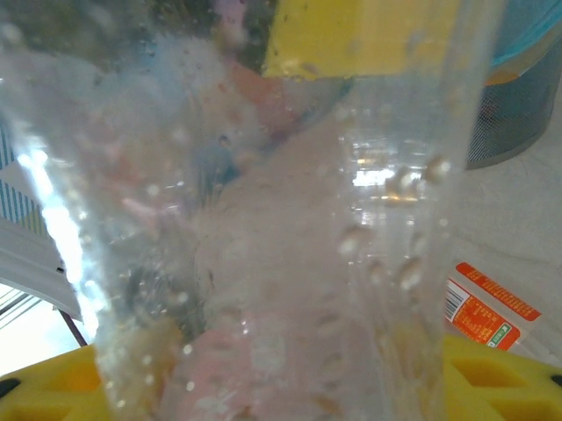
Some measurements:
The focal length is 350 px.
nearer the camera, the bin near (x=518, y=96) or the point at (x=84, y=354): The point at (x=84, y=354)
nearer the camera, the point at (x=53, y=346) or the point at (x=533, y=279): The point at (x=533, y=279)
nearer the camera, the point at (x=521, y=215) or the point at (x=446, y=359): The point at (x=446, y=359)
